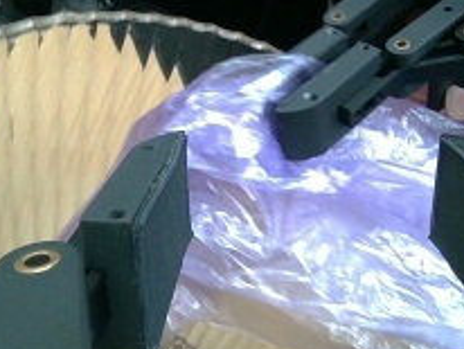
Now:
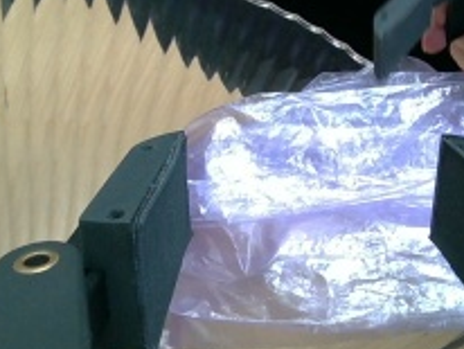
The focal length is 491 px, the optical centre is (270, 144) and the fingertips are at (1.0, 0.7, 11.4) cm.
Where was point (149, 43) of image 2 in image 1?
[151, 75]
